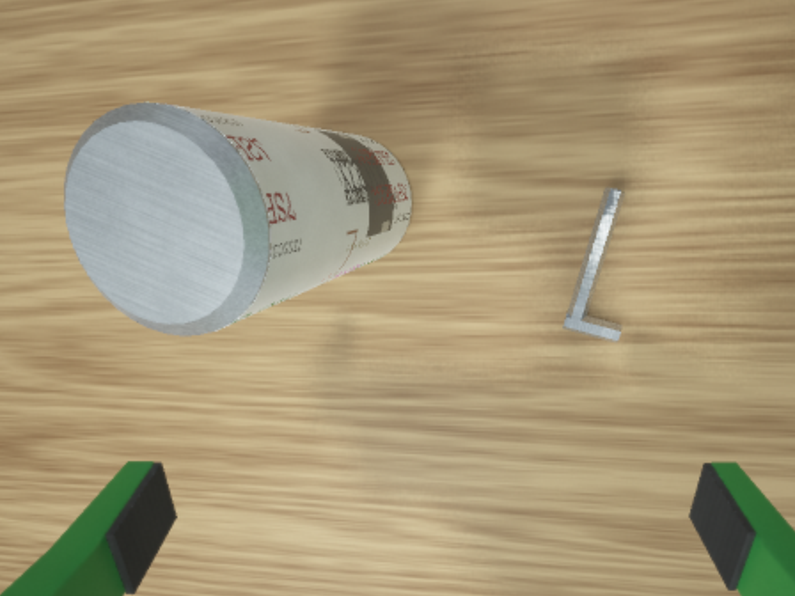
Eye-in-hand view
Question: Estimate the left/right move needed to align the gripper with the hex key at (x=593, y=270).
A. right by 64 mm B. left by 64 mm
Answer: A

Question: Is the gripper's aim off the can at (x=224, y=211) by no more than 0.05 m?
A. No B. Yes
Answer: A

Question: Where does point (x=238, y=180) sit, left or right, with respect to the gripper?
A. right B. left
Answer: B

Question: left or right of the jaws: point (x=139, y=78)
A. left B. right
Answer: A

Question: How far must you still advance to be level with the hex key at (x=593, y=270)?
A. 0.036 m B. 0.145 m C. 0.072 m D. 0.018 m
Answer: B

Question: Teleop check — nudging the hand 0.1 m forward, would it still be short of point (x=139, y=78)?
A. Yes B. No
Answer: A

